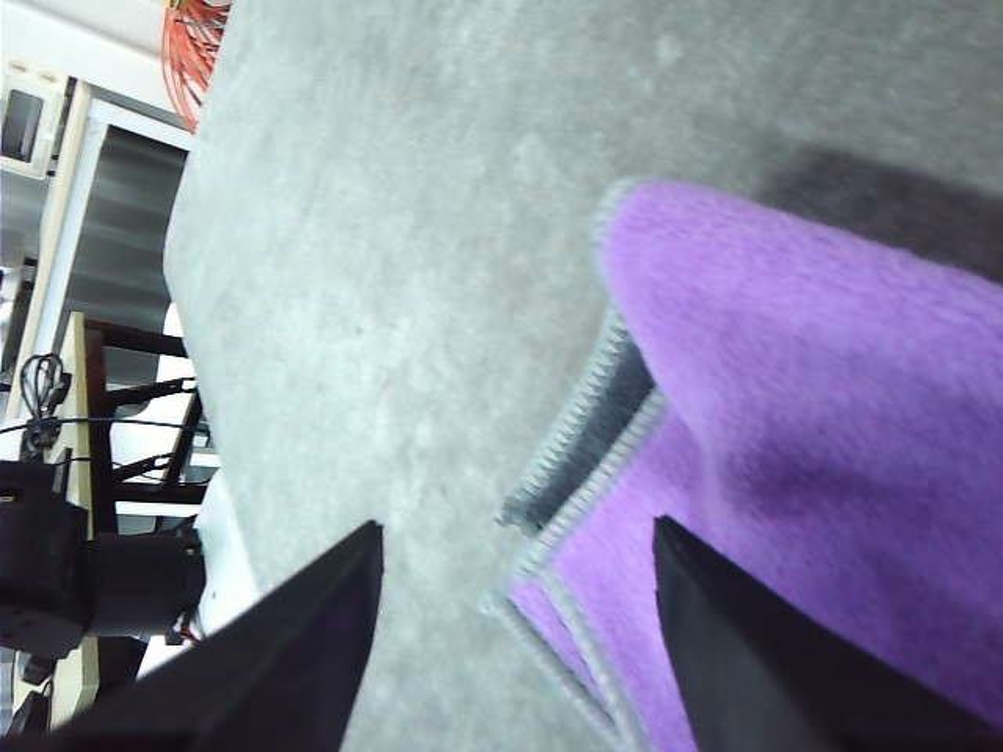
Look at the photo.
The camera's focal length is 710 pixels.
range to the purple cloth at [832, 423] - 119 millimetres
